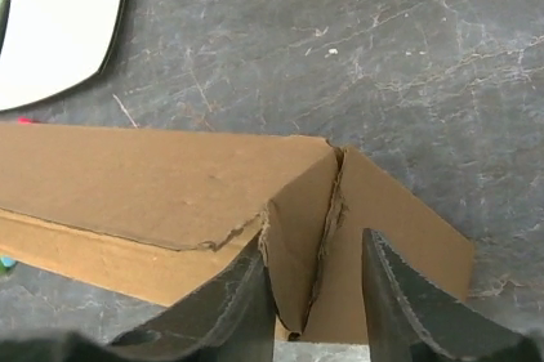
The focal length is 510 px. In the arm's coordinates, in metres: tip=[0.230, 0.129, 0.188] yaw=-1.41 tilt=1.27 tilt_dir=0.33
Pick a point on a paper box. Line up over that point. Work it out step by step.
Paper box: at (139, 213)
Where the gripper would land: (321, 239)
Offset right in the image: about -0.048 m
Offset up in the image: about 0.009 m
Image right, in the arm's axes = (cos(yaw), sin(yaw)) = (cos(-1.41), sin(-1.41)) = (0.160, -0.987)
Image up, in the arm's axes = (-sin(yaw), cos(yaw)) = (0.987, 0.160)
Move = offset right * image right + offset up * image up = -0.048 * (0.160, -0.987) + 0.009 * (0.987, 0.160) = (0.001, 0.049) m
New position = tip + move = (0.230, 0.129) + (0.001, 0.049) = (0.231, 0.178) m
Length of the move = sqrt(0.001^2 + 0.049^2) = 0.049 m
Already lined up (within 0.02 m)? 0.049 >= 0.02, so no
